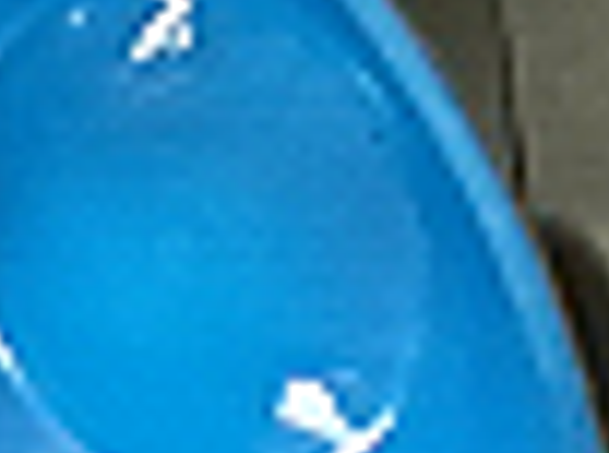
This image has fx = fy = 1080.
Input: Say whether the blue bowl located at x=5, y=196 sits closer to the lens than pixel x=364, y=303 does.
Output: No.
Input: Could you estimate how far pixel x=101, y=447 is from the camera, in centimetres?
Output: 19.0 centimetres.
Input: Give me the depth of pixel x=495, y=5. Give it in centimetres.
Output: 51.0 centimetres.
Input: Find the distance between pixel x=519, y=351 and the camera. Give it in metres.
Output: 0.111 metres.
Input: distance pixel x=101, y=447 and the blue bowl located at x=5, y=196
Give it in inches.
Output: 1.8 inches.
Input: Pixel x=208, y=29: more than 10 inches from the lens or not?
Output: No.
